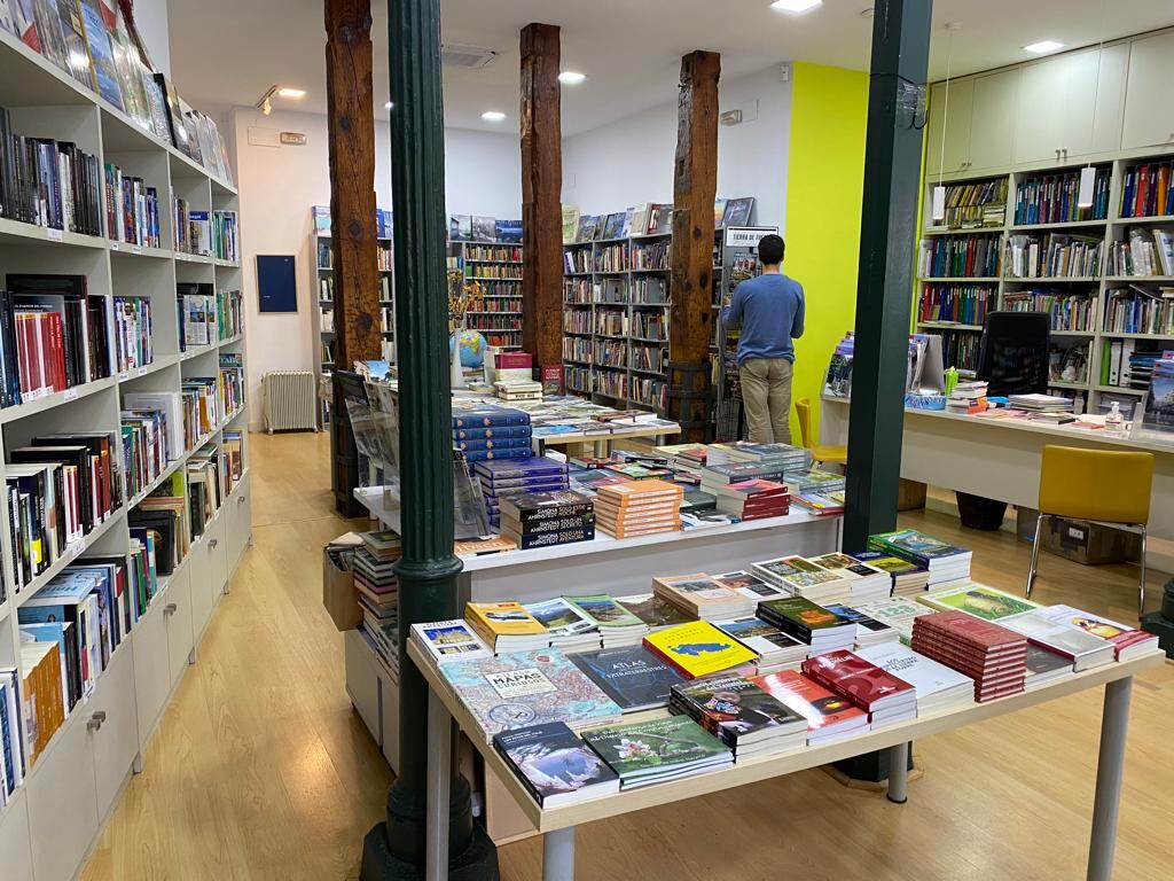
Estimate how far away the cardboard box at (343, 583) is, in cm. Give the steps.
Edge pixels: (328, 545), (346, 631)
True size ≈ 29.7 cm
Size in the image = √((346 - 328)² + (631 - 545)²) = 88 px
Focal length ≈ 860 px
Depth = focal length × true size / size in the image = 860 × 29.7 / 88 = 290.2 cm
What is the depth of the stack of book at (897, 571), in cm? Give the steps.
Edge pixels: (854, 555), (928, 585)
True size ≈ 21.7 cm
Size in the image = √((928 - 854)² + (585 - 555)²) = 80 px
Depth = focal length × true size / size in the image = 860 × 21.7 / 80 = 233.3 cm
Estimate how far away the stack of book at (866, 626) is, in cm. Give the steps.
Edge pixels: (825, 606), (897, 641)
True size ≈ 18.6 cm
Size in the image = √((897 - 825)² + (641 - 606)²) = 80 px
Depth = focal length × true size / size in the image = 860 × 18.6 / 80 = 200.0 cm
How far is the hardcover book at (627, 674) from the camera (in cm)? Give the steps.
Edge pixels: (587, 651), (663, 707)
True size ≈ 19.6 cm
Size in the image = √((663 - 587)² + (707 - 651)²) = 94 px
Depth = focal length × true size / size in the image = 860 × 19.6 / 94 = 179.3 cm
